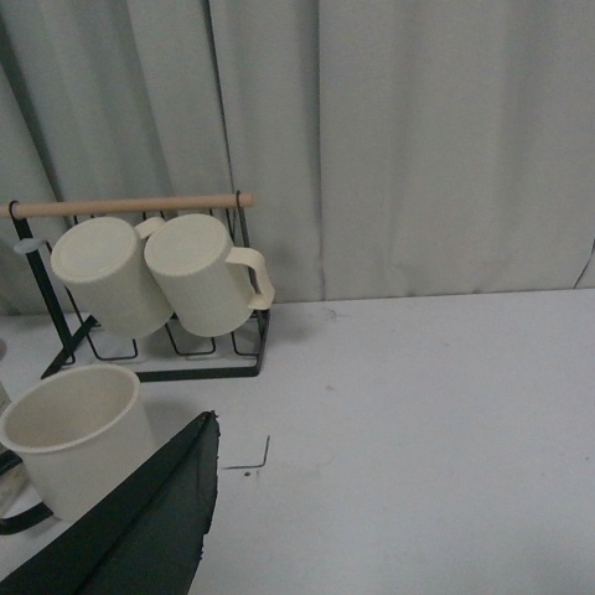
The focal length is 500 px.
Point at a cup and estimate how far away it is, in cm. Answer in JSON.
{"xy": [195, 263], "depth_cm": 42.2}
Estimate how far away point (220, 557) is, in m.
0.35
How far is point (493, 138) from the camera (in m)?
0.53
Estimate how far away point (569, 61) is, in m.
0.48
